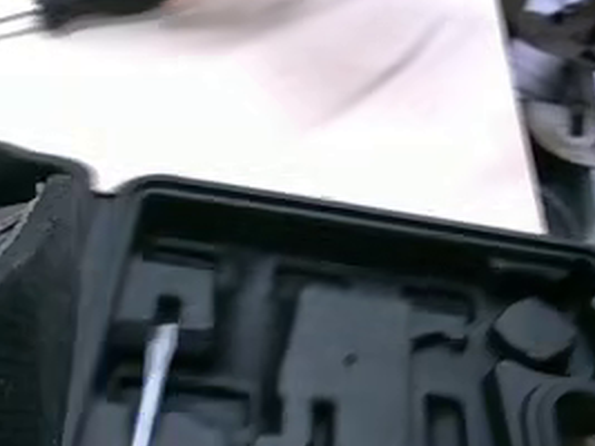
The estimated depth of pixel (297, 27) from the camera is 49.3 cm.
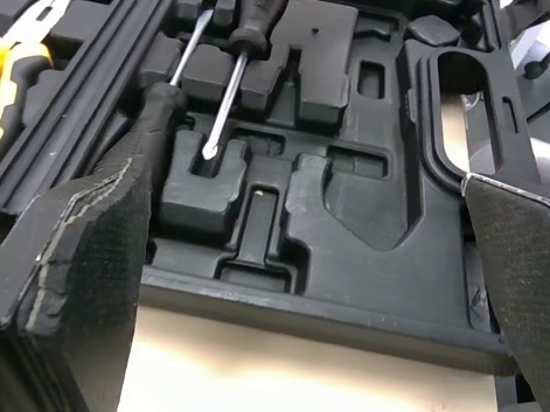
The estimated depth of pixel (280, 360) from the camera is 17.1 cm.
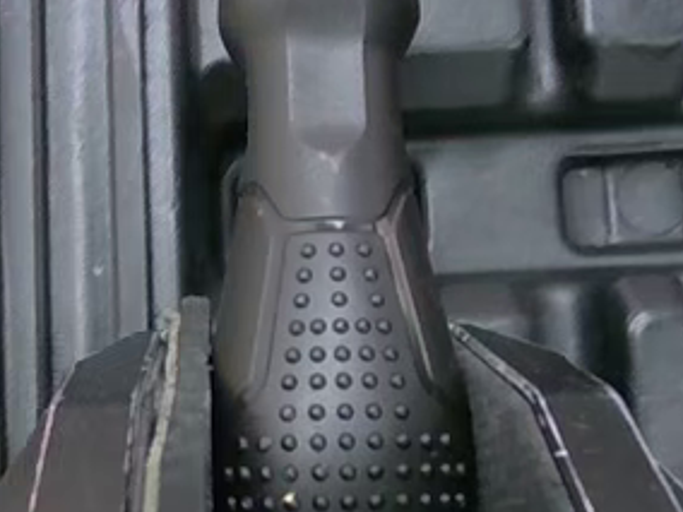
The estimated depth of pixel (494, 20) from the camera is 11.8 cm.
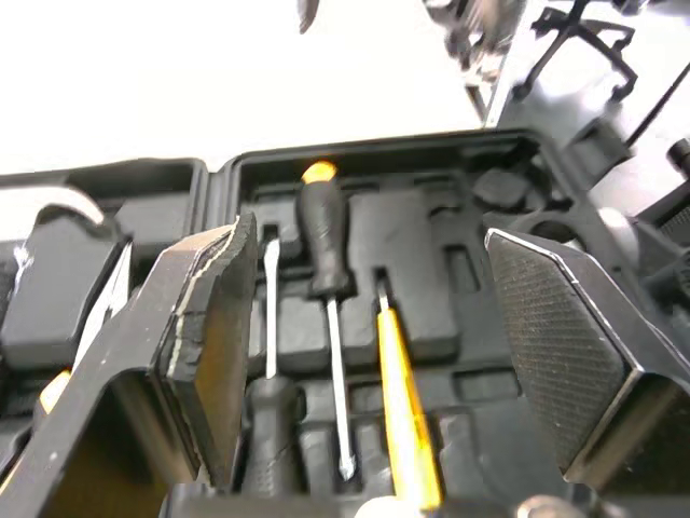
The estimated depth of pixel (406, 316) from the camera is 20.3 cm.
